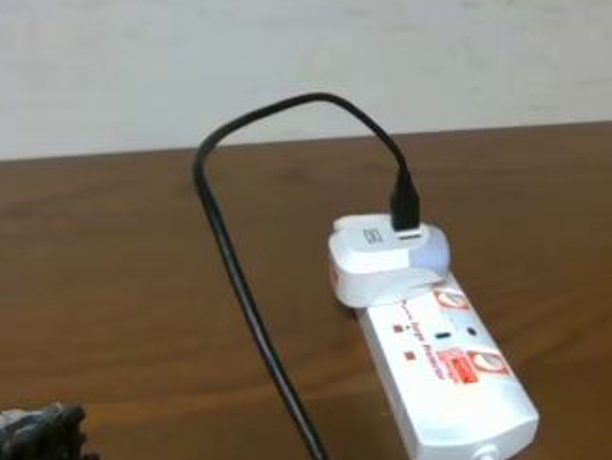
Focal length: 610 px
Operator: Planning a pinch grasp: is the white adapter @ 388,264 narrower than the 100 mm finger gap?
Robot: yes
